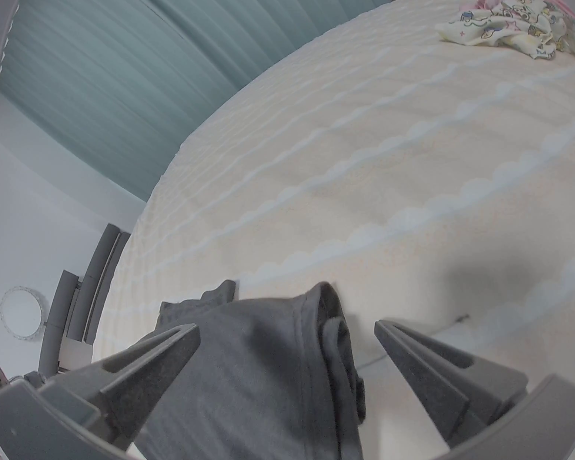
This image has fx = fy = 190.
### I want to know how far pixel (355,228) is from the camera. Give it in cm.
I'd say 13.5 cm.

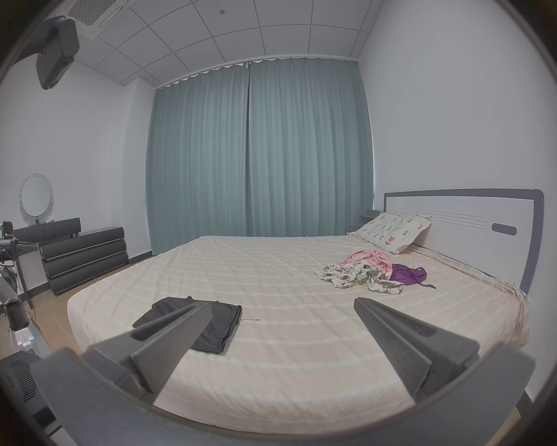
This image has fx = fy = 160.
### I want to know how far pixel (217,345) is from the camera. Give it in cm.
I'd say 31.5 cm.

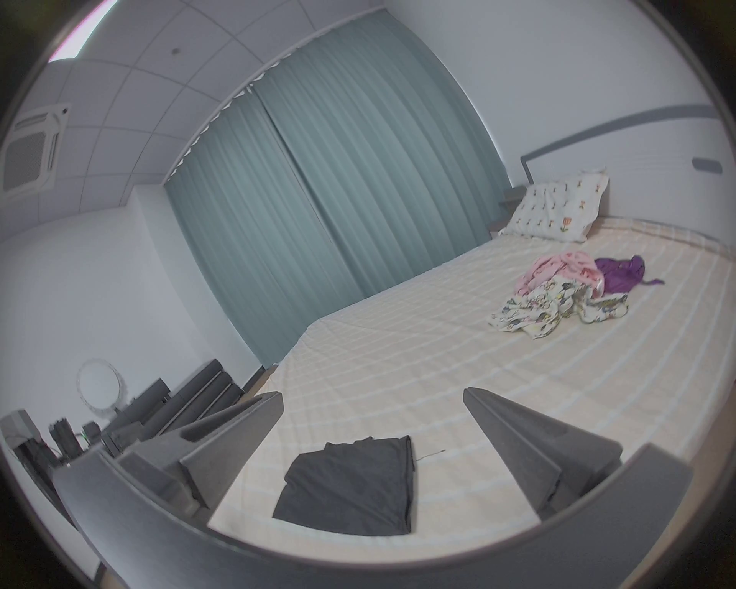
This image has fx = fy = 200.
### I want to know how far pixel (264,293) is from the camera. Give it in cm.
I'd say 202.3 cm.

